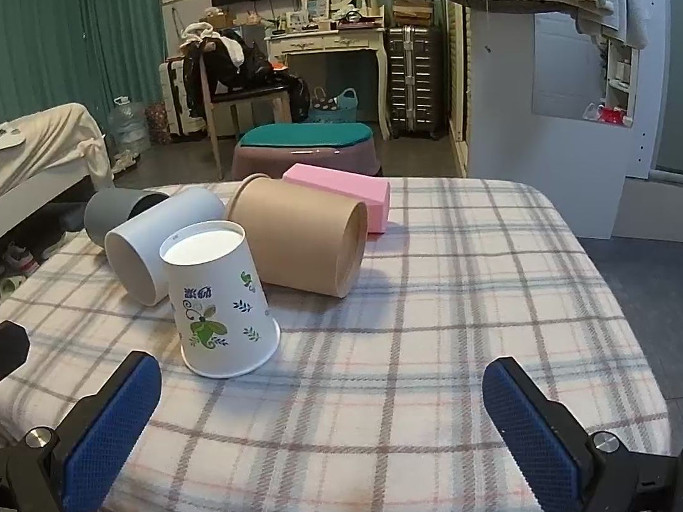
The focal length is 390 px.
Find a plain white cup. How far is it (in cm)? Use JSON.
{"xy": [224, 320], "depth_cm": 21.9}
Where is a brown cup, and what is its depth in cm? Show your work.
Location: (304, 235)
Endpoints: (280, 285), (306, 187)
Apparent span = sqrt((306 - 280)^2 + (285 - 187)^2) = 101 px
Actual span ≈ 7.3 cm
Distance = focal length * actual span / apparent span = 390 * 7.3 / 101 = 28.2 cm
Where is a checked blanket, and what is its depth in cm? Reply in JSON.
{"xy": [356, 467], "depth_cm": 17.3}
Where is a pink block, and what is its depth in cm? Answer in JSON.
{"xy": [371, 190], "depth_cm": 34.6}
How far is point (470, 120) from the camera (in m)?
1.133
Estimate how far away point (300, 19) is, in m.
2.326
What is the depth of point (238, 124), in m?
2.308
